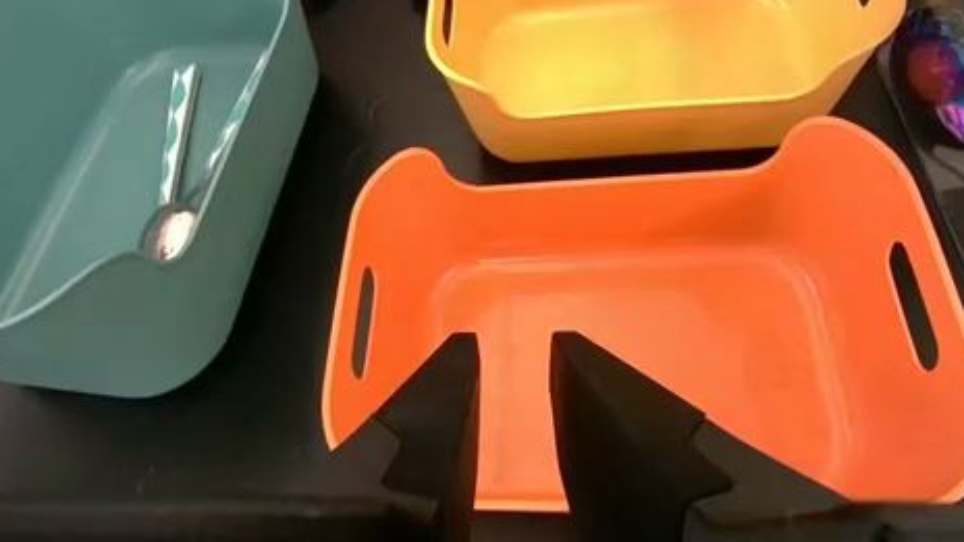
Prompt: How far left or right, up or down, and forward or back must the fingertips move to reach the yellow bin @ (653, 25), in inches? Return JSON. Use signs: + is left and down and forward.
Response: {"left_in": -4.3, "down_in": -1.6, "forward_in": 12.4}

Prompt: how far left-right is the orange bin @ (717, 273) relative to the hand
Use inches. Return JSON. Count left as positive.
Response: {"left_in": -4.4}

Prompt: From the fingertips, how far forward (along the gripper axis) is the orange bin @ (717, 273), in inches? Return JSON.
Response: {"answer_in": 7.3}

